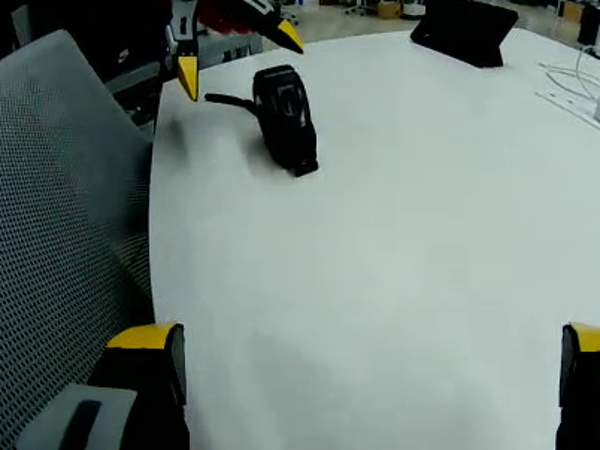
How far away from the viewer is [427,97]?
1.282ft

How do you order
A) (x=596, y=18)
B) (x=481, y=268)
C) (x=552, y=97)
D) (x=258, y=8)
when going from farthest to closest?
(x=596, y=18) > (x=552, y=97) > (x=258, y=8) > (x=481, y=268)

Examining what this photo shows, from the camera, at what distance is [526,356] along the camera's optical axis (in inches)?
5.77

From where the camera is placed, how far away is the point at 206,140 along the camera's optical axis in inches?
14.71

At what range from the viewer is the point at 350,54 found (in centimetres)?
55.6

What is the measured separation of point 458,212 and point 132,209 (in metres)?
0.319

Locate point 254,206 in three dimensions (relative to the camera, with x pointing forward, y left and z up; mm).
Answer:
(279, 41, 16)

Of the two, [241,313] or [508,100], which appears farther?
[508,100]

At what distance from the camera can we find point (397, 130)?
338mm

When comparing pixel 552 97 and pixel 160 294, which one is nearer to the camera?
pixel 160 294

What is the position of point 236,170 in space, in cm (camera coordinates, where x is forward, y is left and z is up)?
(32.1, 6.7, 5.4)

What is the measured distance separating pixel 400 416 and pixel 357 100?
379mm

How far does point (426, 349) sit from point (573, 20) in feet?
22.414

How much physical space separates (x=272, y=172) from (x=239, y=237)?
85 millimetres

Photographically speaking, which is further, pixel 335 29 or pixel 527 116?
pixel 335 29

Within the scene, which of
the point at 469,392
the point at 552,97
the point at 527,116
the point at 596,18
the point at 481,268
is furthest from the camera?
the point at 596,18

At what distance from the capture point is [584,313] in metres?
0.149

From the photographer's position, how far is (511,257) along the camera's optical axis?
7.81 inches

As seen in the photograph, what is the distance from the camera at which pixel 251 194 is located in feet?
0.954

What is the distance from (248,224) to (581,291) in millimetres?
271

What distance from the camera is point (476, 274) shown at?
196 mm

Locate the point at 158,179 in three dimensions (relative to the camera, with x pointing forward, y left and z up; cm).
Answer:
(33.1, 16.1, 4.5)

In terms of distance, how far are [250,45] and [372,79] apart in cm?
76.1
